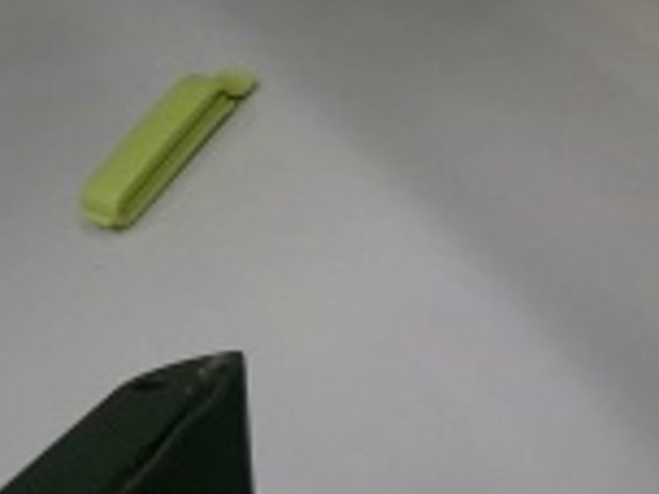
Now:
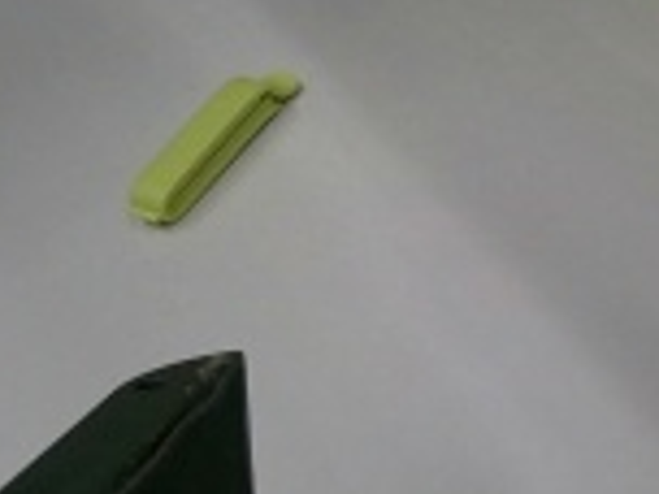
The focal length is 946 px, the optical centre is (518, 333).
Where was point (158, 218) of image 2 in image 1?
[110, 222]
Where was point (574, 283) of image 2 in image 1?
[539, 281]
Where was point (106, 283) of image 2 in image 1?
[58, 290]
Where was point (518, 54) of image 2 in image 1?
[477, 47]
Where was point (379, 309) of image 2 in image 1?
[340, 311]
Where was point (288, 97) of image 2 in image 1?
[243, 95]
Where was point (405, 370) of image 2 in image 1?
[368, 373]
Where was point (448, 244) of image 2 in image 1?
[410, 243]
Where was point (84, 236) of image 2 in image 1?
[35, 241]
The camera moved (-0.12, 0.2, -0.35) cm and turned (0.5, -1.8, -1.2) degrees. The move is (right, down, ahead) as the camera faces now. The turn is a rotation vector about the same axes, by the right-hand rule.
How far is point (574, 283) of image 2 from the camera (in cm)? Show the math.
Match in image 1: (539, 281)
Lens distortion: small
With the camera's turn undone = (539, 281) rotated by (-0.5, 1.8, 1.2) degrees = (570, 290)
Shift in y = 290 − 283 = 7 px, too small to triangulate
Estimated depth ≈ 23.6 cm
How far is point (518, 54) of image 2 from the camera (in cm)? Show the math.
Match in image 1: (477, 47)
Lens distortion: small
With the camera's turn undone = (477, 47) rotated by (-0.5, 1.8, 1.2) degrees = (513, 56)
Shift in x = 513 − 518 = -5 px, too small to triangulate
Estimated depth ≈ 29.5 cm
